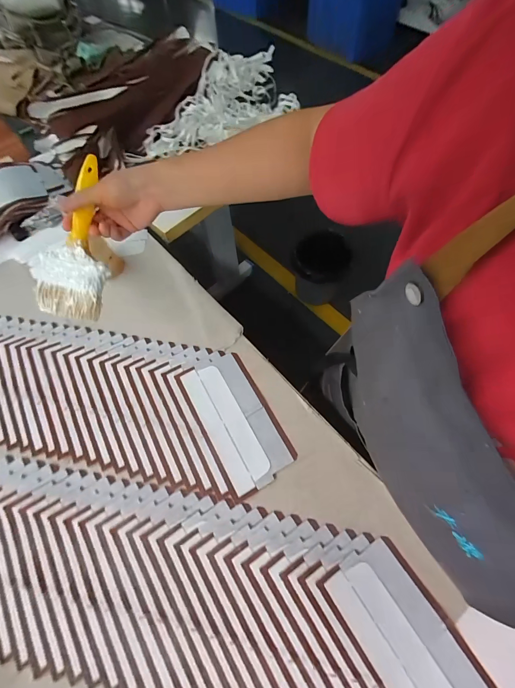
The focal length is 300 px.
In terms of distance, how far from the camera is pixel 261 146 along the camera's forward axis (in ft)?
1.082

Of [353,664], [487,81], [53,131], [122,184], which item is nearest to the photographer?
[487,81]

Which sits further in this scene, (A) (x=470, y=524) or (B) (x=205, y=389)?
(B) (x=205, y=389)

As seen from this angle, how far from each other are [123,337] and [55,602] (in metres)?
0.434

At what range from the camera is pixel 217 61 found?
0.860m

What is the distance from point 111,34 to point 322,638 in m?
1.855

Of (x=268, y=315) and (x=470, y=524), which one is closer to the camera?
(x=470, y=524)

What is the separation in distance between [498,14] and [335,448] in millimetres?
493

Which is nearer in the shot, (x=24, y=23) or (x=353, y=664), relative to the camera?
(x=353, y=664)

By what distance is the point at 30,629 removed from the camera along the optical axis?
0.423m

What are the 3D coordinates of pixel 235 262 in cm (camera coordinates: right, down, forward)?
(-10.9, -40.9, 149.0)

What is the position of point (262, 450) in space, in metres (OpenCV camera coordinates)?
(0.009, 0.181, 0.509)

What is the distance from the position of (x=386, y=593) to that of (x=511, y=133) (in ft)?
1.759

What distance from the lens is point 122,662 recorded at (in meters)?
0.406

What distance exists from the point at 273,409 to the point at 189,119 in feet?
2.729

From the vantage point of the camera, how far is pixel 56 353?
23.58 inches

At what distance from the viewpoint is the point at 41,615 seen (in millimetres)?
430

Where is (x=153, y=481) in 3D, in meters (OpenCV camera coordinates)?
(-0.175, 0.232, 0.503)

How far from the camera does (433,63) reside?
0.208m

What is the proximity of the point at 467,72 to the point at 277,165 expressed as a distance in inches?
8.71

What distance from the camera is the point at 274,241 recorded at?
4.160 ft

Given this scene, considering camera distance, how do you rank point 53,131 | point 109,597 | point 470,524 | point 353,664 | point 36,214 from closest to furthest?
point 470,524, point 353,664, point 109,597, point 36,214, point 53,131

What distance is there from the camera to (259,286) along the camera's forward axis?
5.110ft
